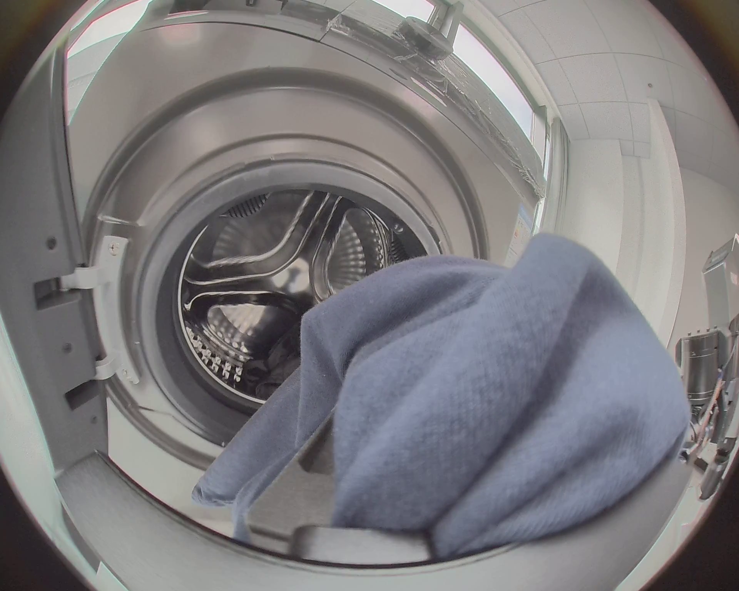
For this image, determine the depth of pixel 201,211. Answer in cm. 10.3 cm
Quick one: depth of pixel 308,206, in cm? 38.8 cm
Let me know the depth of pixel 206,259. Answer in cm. 33.0 cm
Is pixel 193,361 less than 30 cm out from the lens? yes
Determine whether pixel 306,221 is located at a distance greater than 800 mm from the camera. no
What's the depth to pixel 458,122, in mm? 151 mm
